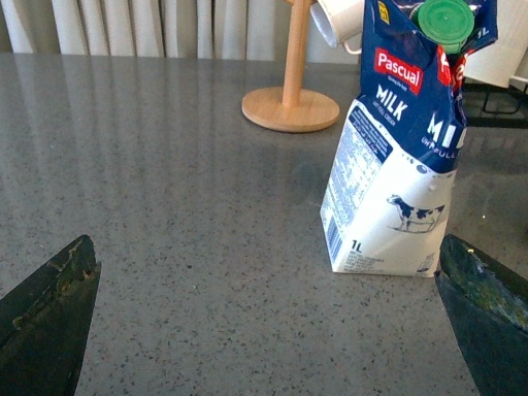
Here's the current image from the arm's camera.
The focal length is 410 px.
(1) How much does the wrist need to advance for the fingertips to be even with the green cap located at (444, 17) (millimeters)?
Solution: Around 149 millimeters forward.
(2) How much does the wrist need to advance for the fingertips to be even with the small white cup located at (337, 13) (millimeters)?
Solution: Around 391 millimeters forward.
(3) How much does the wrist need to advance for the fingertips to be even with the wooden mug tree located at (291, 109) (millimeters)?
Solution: Around 406 millimeters forward.
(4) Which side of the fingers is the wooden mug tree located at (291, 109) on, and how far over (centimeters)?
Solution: 7.7 centimeters right.
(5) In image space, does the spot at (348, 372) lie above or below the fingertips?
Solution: The spot at (348, 372) appears below the fingertips in the shot.
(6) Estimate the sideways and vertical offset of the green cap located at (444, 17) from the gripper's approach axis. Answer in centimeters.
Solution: It's 11.0 centimeters right and 2.4 centimeters up in the gripper's frame.
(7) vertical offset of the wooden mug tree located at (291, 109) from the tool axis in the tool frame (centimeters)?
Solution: The gripper should go 14.4 centimeters down.
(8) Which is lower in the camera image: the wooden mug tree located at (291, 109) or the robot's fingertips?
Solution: The robot's fingertips are lower in the camera image.
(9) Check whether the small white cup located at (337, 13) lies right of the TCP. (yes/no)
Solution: Yes
